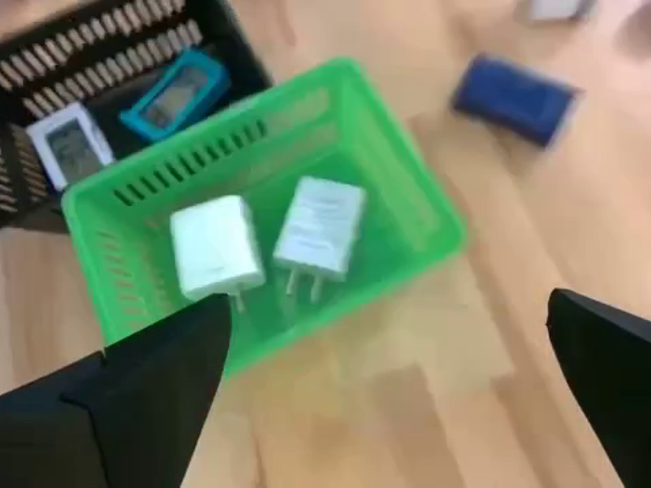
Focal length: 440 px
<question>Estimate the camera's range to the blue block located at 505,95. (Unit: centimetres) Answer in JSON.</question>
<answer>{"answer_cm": 24.8}</answer>
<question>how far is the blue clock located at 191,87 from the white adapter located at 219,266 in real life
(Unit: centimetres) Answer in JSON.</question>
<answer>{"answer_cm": 12.4}</answer>
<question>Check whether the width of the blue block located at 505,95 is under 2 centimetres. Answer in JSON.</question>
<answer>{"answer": false}</answer>
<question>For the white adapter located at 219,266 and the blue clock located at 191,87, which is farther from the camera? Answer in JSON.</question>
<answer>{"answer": "blue clock"}</answer>
